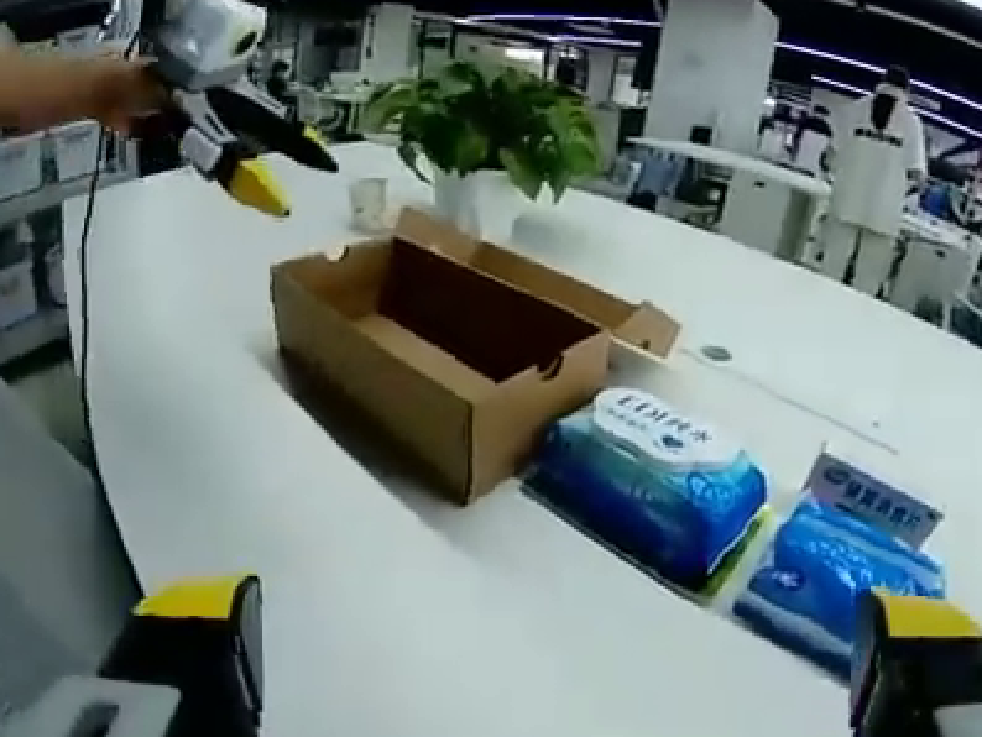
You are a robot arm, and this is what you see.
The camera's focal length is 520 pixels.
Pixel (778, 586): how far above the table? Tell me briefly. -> Measured up from the table, pixel (778, 586) is at 3.4 centimetres.
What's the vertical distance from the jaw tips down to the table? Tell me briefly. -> To bring its tips level with the table, the hand must descend 16.2 centimetres.
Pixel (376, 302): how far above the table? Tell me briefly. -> Relative to the table, the height of pixel (376, 302) is 1.6 centimetres.
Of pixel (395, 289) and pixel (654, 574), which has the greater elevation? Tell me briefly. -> Of pixel (395, 289) and pixel (654, 574), pixel (395, 289) is higher.
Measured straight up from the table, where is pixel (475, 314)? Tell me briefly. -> Measured up from the table, pixel (475, 314) is at 5.1 centimetres.
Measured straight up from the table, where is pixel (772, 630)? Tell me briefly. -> Pixel (772, 630) is 0.0 centimetres above the table.
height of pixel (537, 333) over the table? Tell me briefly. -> Pixel (537, 333) is 6.1 centimetres above the table.
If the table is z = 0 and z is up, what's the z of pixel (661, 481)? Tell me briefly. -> Measured up from the table, pixel (661, 481) is at 5.9 centimetres.
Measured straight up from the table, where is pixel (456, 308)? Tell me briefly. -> Relative to the table, the height of pixel (456, 308) is 4.8 centimetres.
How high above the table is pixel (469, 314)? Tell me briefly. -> Pixel (469, 314) is 4.8 centimetres above the table.
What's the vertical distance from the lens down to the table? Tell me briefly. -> The camera is 26.8 centimetres above the table.
